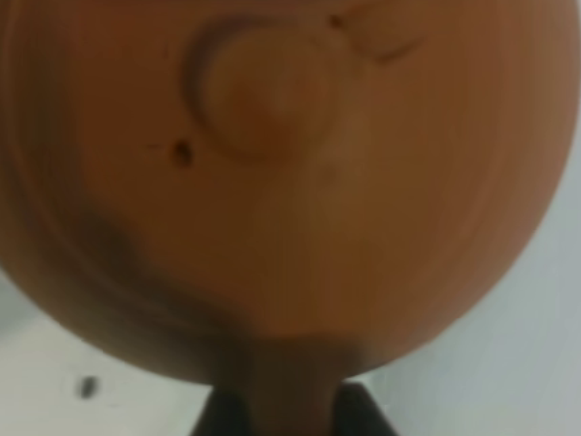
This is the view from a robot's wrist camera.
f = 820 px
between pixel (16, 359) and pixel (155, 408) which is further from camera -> pixel (155, 408)
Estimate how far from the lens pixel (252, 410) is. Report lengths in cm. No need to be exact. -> 11 centimetres
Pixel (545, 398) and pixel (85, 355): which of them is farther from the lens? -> pixel (545, 398)
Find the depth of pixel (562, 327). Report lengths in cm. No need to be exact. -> 39 centimetres
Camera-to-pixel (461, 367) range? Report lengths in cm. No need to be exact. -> 41 centimetres
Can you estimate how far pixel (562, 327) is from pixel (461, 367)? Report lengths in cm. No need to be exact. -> 5 centimetres
